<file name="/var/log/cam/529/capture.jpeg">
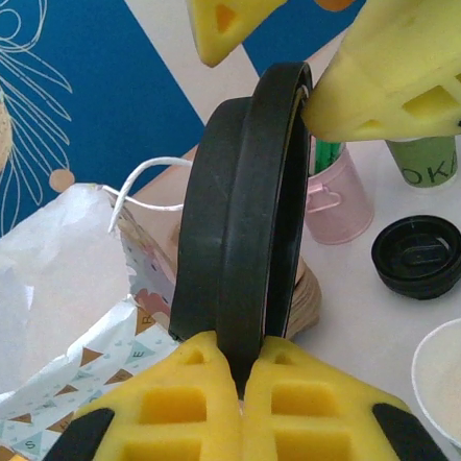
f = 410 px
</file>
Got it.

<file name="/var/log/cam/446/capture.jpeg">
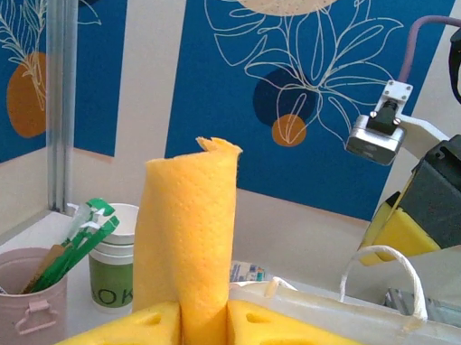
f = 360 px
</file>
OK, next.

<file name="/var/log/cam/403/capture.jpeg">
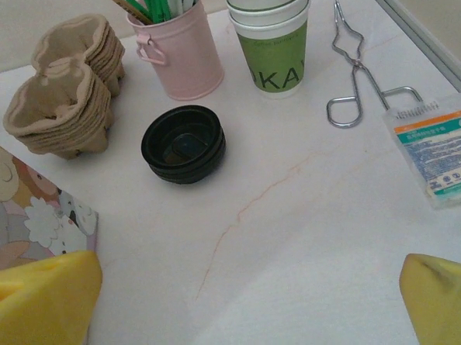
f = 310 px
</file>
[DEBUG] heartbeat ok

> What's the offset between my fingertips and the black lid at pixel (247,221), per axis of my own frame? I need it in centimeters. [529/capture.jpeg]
To get to the black lid at pixel (247,221): 0.0 centimeters right, 3.8 centimeters up and 0.4 centimeters back.
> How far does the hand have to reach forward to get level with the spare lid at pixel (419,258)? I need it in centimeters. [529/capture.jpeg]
The spare lid at pixel (419,258) is 29.8 centimeters ahead.
